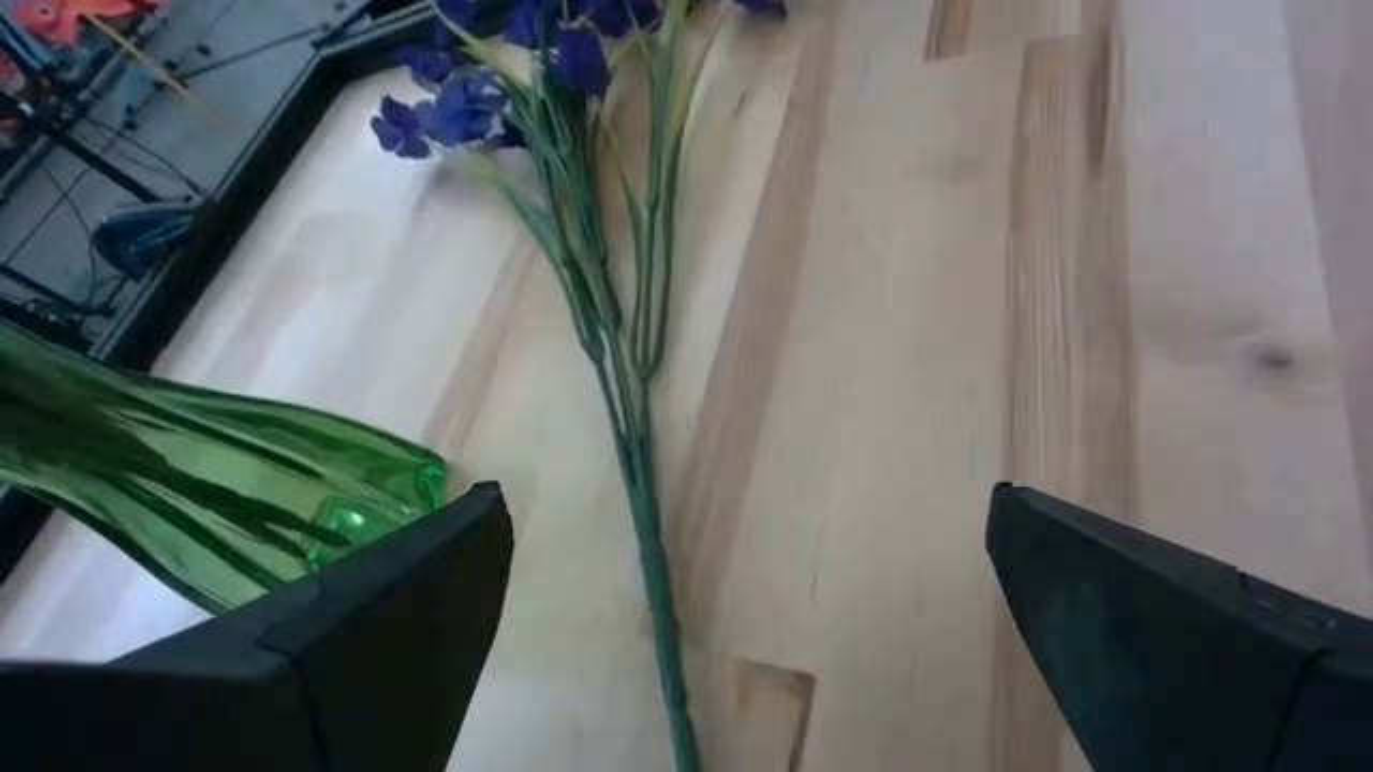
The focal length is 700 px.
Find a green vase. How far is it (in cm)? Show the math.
Position in the image: (204, 492)
Opposite edges: (173, 588), (229, 394)
Span in the image = √((229 - 173)² + (588 - 394)²) = 202 px
True span ≈ 4.7 cm
Distance = focal length × true span / span in the image = 700 × 4.7 / 202 = 16.3 cm
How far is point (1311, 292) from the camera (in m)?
0.134
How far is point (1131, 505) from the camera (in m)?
0.130
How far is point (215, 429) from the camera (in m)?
0.162
